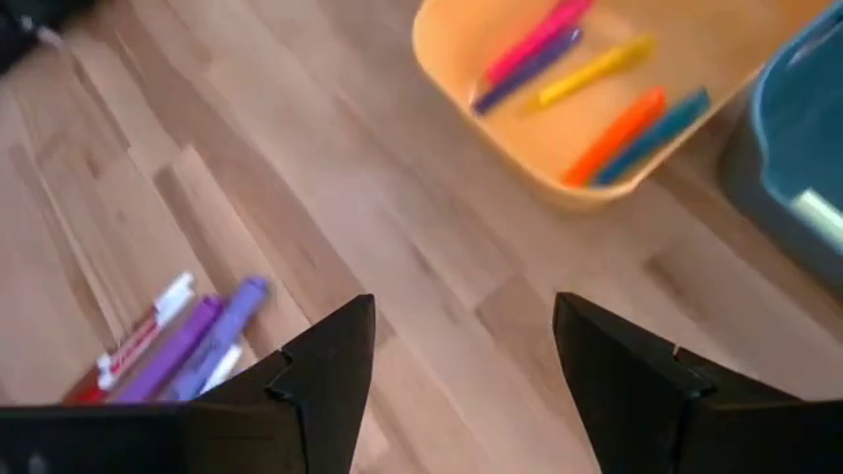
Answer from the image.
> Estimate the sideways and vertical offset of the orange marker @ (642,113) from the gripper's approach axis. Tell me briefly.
Move 4.6 inches right and 1.4 inches up.
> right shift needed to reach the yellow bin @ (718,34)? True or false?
true
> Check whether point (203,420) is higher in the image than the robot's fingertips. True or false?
False.
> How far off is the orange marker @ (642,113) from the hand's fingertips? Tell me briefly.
It's 8.1 inches.
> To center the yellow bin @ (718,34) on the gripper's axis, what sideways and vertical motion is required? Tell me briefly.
You'd move 6.5 inches right and 3.2 inches up.
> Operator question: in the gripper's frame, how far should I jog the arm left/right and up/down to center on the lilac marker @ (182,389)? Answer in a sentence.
It's 6.8 inches left and 5.4 inches down in the gripper's frame.
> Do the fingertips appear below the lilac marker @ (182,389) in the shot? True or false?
False.
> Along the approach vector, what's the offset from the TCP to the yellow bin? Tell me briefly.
Close to 7.4 inches.
